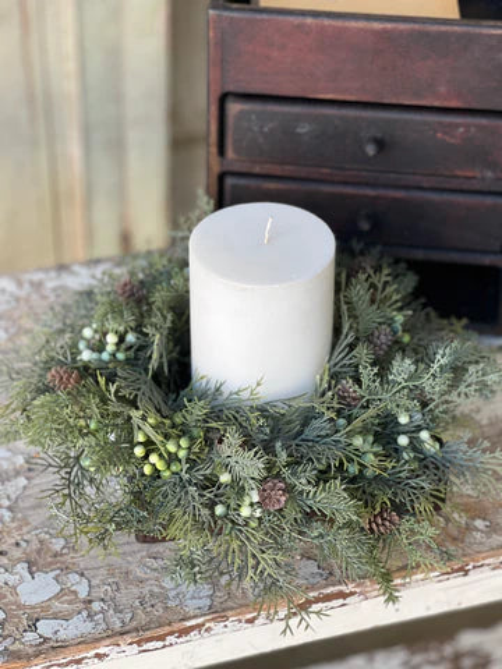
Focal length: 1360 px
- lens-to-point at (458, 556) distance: 84.9 cm
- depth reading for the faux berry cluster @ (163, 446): 79.5 cm
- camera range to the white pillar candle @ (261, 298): 78.0 cm
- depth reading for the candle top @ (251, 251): 80.0 cm
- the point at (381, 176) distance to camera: 96.8 cm
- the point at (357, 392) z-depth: 81.6 cm
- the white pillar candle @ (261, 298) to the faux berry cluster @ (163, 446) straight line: 10.4 cm
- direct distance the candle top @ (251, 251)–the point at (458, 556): 23.2 cm
